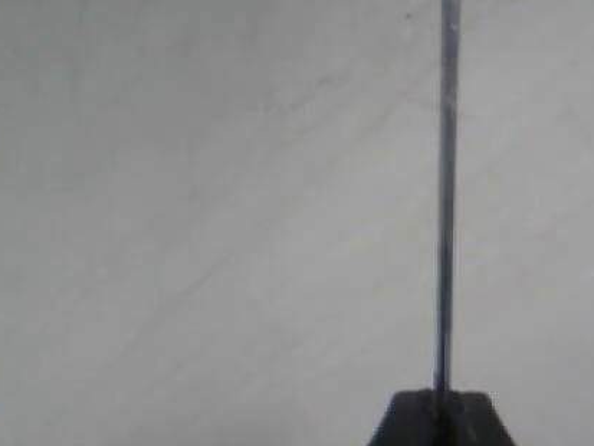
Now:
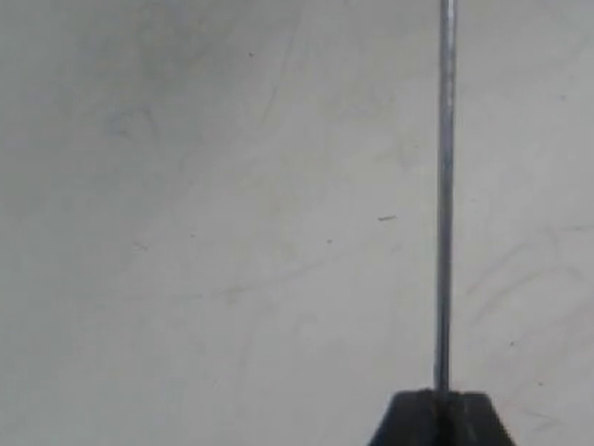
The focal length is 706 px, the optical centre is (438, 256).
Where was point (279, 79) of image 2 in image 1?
out of view
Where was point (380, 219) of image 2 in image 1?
out of view
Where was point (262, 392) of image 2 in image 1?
[107, 102]
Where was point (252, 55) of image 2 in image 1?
out of view
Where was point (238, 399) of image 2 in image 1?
[78, 113]
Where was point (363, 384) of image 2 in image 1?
[229, 83]
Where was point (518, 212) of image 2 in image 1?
out of view
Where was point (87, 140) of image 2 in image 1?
out of view
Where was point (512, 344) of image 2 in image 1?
[408, 15]
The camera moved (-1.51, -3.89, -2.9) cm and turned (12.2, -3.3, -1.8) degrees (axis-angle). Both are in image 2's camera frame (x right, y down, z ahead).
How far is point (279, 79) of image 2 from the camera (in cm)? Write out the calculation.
In image 1: out of view, so can't triangulate
Estimated depth ≈ 18.2 cm
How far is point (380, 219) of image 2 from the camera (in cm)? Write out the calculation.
In image 1: out of view, so can't triangulate
Estimated depth ≈ 18.0 cm
